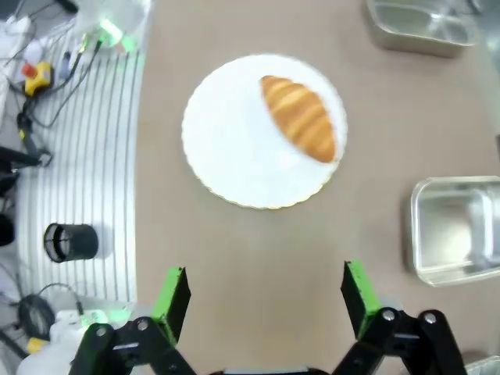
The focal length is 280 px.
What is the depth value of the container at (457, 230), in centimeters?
32.7
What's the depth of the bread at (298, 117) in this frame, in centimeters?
33.5
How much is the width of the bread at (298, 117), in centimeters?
6.8
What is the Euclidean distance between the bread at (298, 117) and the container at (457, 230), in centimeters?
28.0
